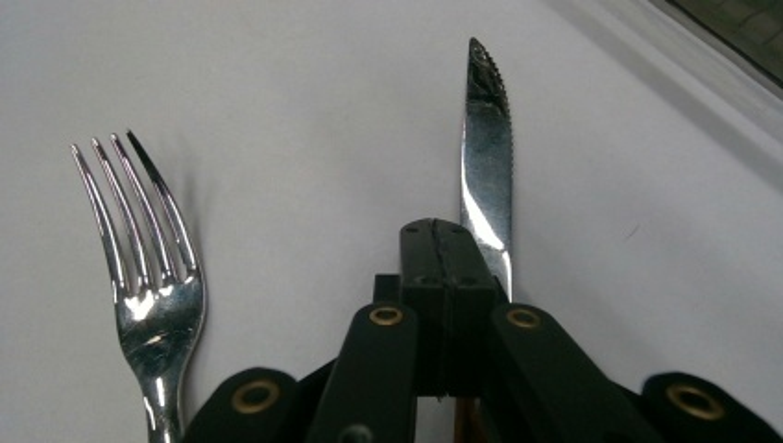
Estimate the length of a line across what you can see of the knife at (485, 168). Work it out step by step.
True size ≈ 1.6 cm
Opposite edges: (460, 168), (512, 168)
Size in pixels = 512 − 460 = 52 px
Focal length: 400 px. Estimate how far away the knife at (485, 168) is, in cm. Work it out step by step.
Depth = focal length × true size ÷ size in pixels = 400 × 1.6 ÷ 52 = 12.3 cm
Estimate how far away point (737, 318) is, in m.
0.105
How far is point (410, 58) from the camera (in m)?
0.137
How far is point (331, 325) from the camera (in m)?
0.106
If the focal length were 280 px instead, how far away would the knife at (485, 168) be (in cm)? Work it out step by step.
Depth = focal length × true size ÷ size in pixels = 280 × 1.6 ÷ 52 = 8.6 cm
